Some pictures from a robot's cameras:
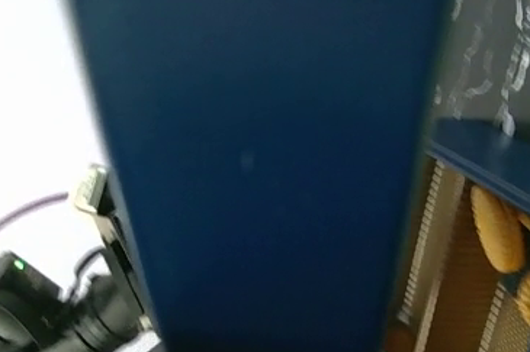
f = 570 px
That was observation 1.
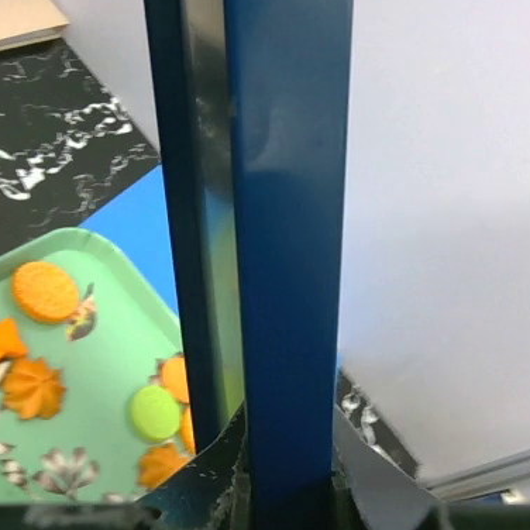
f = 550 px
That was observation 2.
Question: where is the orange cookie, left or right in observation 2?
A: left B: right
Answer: A

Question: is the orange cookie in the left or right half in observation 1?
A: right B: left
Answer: A

